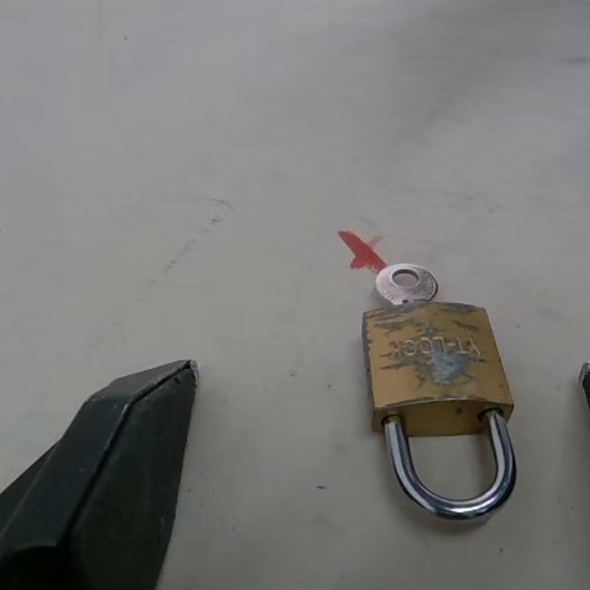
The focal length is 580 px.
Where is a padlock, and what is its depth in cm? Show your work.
Position in the image: (437, 379)
Endpoints: (370, 398), (507, 383)
Apparent span = √((507 - 370)² + (398 - 383)²) = 138 px
True span ≈ 2.2 cm
Depth = focal length · true span / apparent span = 580 · 2.2 / 138 = 9.2 cm
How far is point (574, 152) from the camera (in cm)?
15.2
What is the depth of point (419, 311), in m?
0.105
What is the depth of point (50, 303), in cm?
11.6
